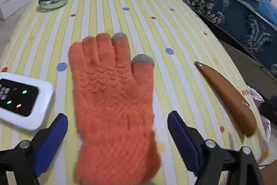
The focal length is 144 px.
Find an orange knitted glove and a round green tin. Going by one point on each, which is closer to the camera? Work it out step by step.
Orange knitted glove: at (113, 102), depth ≈ 14.8 cm
Round green tin: at (52, 0), depth ≈ 25.4 cm
Comparison: 14.8 < 25.4
Closer: orange knitted glove
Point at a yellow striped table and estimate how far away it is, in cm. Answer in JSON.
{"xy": [141, 22], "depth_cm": 25.4}
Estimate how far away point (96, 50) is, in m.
0.18
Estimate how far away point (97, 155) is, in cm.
11.4
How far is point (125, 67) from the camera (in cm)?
17.2
